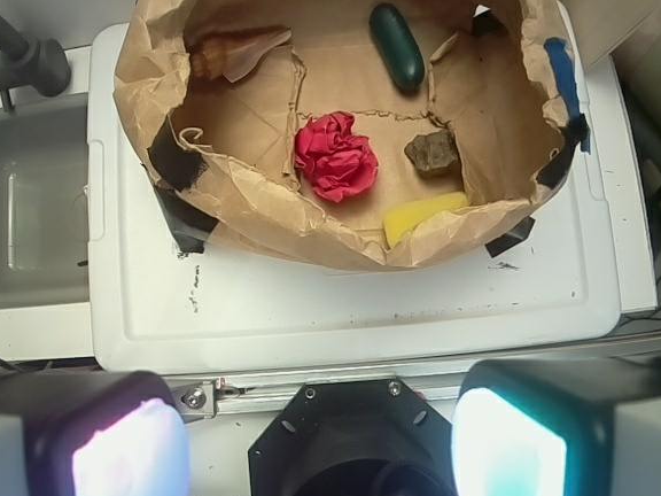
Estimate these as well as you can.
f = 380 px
In this picture, how far from the camera is the surface at 107,328? Depth: 278 millimetres.
In this picture, how far from the camera is the surface at 232,320? 283 millimetres, roughly.
Estimate how far from the lens the tap at 31,70 is. Maybe 288 millimetres.
Give me the depth of the white board at 356,314. That's 286 millimetres.
